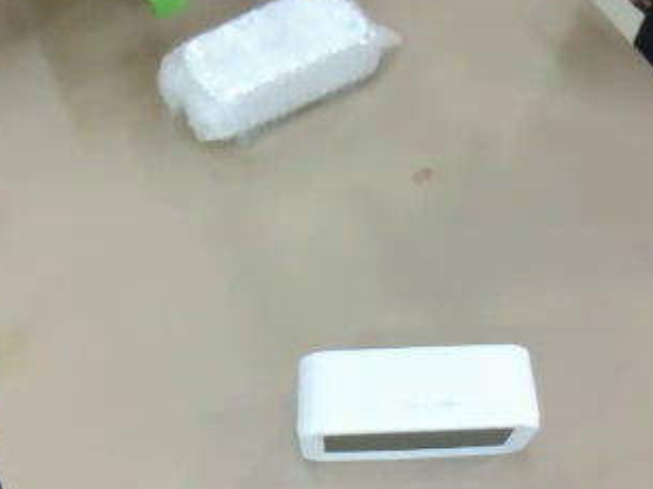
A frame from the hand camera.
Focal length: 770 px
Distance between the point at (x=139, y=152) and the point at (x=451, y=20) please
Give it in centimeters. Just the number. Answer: 29.0
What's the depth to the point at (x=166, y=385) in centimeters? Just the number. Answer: 49.3
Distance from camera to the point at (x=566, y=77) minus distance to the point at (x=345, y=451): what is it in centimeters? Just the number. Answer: 17.1
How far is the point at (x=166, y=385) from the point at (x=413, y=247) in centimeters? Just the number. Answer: 19.4
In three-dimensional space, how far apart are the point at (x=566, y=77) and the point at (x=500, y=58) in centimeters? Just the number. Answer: 5.8
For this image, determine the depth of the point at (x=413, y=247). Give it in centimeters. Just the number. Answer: 54.0
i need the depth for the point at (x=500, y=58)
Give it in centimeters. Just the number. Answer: 62.9
